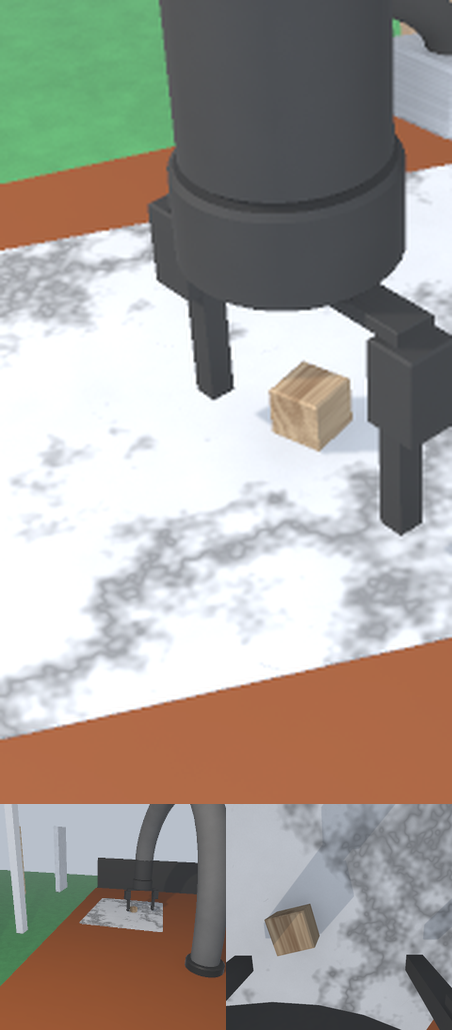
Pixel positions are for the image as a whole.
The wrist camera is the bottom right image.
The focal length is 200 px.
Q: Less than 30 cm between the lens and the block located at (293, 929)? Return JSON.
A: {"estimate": true}
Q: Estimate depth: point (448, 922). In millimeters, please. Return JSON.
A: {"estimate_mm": 129}
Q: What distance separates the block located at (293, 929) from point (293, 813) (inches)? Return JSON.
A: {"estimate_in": 2.6}
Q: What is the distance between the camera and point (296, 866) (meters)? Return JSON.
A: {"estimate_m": 0.125}
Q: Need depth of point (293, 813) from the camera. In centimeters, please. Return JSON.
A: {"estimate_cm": 11.8}
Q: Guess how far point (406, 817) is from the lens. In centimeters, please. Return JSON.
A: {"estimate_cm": 11.5}
